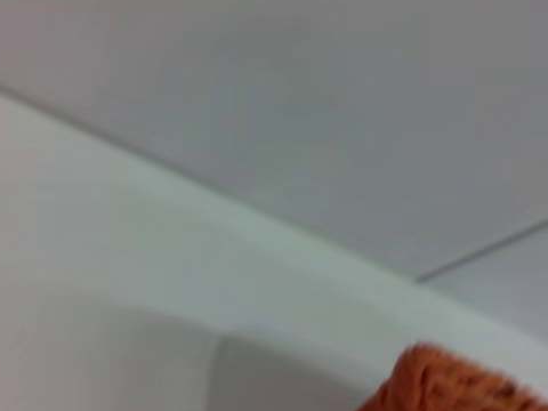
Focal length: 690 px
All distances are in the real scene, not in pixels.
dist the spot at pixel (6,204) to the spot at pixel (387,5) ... 164 millimetres
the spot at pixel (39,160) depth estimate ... 280 millimetres
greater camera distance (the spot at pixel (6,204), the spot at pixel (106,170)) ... the spot at pixel (106,170)
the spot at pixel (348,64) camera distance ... 298 millimetres
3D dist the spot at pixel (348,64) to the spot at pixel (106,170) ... 114 millimetres
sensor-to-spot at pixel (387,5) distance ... 273 millimetres
